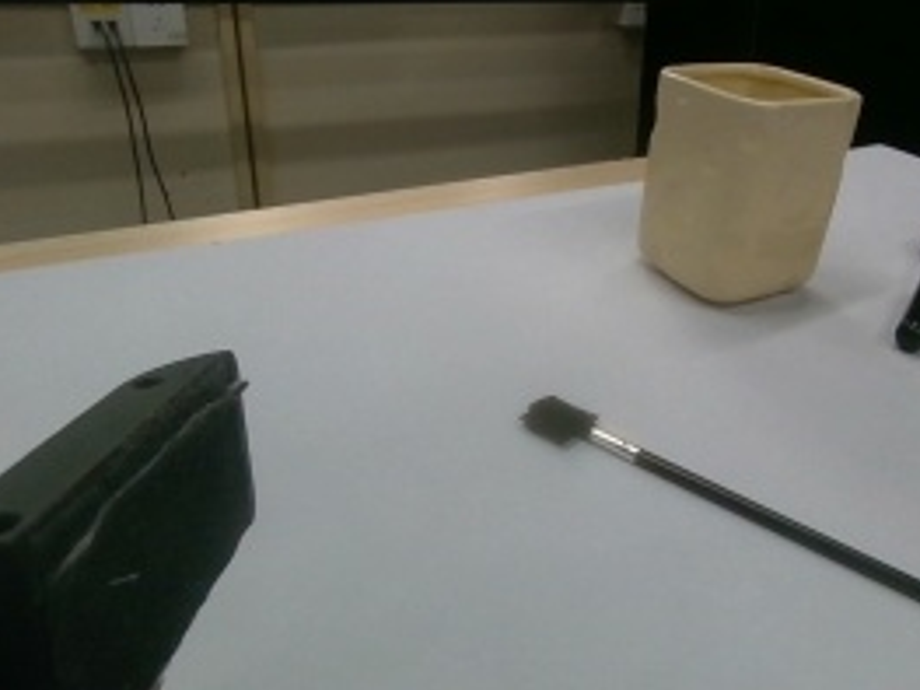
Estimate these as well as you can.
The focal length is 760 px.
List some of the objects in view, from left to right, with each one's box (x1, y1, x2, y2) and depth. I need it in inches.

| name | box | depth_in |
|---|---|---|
| white power socket | [70, 4, 189, 49] | 50.2 |
| white power socket | [616, 4, 647, 32] | 69.9 |
| beige ceramic cup | [640, 63, 861, 305] | 14.0 |

